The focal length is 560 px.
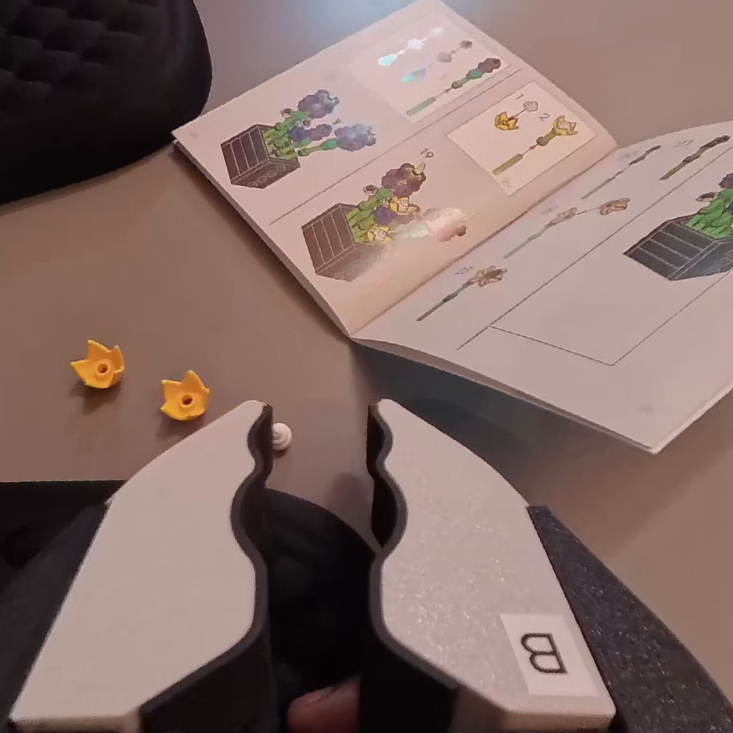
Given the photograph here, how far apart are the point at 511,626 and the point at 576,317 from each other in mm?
78

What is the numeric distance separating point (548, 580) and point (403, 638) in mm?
24

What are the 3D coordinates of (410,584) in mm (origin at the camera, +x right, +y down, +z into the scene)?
(6, 31, 77)

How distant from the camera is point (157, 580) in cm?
7.4

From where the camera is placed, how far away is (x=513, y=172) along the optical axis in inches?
8.05

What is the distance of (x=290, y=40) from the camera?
23.4 centimetres

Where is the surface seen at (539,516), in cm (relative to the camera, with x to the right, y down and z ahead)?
(2.8, 2.6, 9.2)

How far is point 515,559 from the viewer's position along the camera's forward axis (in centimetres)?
8.3

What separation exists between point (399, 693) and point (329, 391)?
0.108 metres

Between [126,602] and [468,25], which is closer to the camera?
[126,602]

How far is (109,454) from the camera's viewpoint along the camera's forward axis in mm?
156

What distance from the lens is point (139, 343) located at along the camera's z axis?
0.172m

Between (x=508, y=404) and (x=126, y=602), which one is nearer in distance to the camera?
(x=126, y=602)

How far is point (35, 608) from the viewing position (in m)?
0.069

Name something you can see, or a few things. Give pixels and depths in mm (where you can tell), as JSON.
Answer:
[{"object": "small white stud", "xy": [282, 436]}, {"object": "open instruction booklet", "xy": [601, 247], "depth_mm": 150}]

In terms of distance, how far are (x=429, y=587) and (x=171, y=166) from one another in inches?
7.07

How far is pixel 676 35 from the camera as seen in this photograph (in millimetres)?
243
